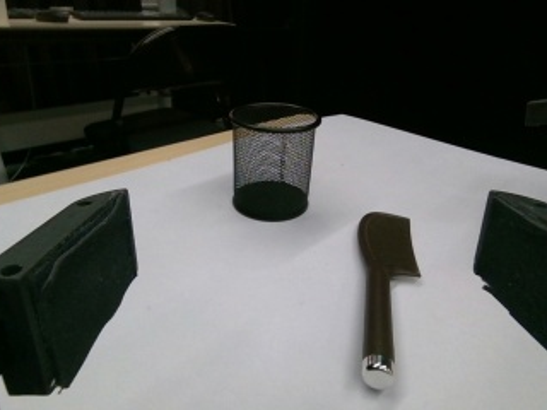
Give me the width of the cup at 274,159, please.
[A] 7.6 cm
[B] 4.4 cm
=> A
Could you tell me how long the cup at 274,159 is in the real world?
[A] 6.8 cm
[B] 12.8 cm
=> B
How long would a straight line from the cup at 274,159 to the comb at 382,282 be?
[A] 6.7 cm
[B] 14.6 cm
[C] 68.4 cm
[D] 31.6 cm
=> B
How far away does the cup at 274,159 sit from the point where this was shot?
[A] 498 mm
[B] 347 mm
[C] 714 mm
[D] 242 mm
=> B
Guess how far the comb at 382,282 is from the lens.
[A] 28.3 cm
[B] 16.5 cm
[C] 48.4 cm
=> A
